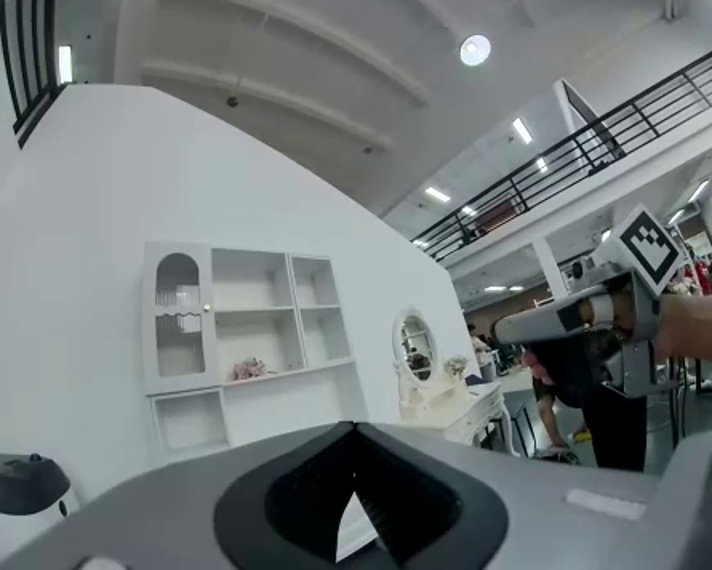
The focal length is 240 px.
In this image, the depth of the small arched door located at <178, 319> is roughly 0.81 metres.
The estimated depth of pixel <476, 250> from the camera is 4.18 metres.
In camera coordinates, pixel <431, 319> has a depth of 2.23 metres.
Looking through the camera, pixel <405, 268> is about 2.28 metres away.
When pixel <228, 277> and pixel <472, 180> are compared by camera distance, the farther is pixel <472, 180>.
Seen from the camera, pixel <548, 186> lies at a depth of 3.51 metres.
Seen from the camera, pixel <208, 196> lies at a depth of 1.33 metres.
